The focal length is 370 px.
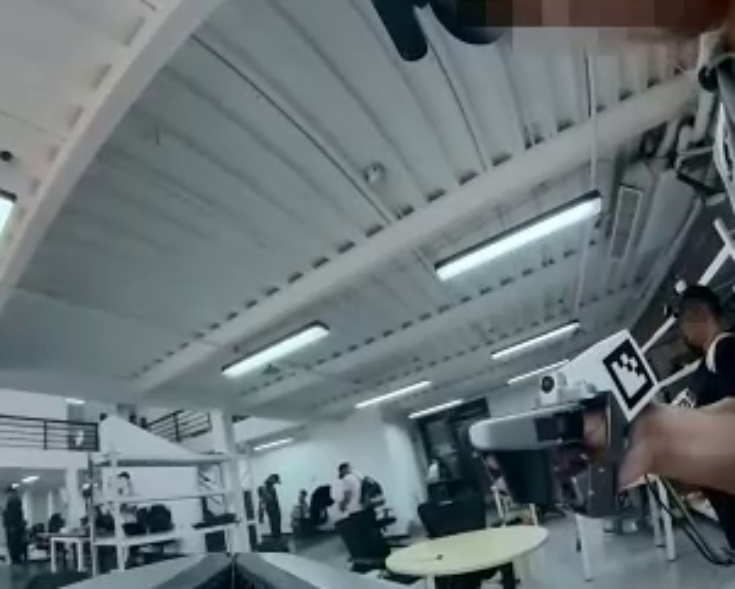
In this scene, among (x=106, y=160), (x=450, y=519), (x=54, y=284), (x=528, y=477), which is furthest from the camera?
(x=450, y=519)

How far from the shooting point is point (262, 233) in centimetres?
235.4

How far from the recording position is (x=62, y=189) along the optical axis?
49.71 inches

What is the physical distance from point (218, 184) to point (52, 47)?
41.32 inches

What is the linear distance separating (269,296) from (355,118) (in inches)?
63.65

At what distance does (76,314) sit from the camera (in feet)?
7.402

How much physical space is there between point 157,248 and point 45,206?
0.838 meters

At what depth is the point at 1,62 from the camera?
87.0cm

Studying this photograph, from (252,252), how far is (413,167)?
1157mm

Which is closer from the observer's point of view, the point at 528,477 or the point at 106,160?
the point at 528,477

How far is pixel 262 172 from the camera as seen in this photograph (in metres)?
1.946

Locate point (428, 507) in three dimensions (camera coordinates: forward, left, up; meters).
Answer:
(2.538, -0.534, -1.507)

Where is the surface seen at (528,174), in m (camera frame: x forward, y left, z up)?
(2.419, -1.017, 0.746)

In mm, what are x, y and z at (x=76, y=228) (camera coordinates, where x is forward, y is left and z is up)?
(1681, 1584, 464)

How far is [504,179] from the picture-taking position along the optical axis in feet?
8.123

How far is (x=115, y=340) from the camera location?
2.778m

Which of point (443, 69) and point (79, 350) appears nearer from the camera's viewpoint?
point (443, 69)

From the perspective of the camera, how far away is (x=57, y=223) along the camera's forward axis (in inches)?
62.38

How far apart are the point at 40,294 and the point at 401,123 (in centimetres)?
256.3

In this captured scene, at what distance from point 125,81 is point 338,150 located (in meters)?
1.132

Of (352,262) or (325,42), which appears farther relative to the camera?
(352,262)

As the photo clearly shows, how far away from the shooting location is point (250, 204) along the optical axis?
210.7 cm

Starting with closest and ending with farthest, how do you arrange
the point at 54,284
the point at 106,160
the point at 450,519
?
the point at 106,160 → the point at 54,284 → the point at 450,519
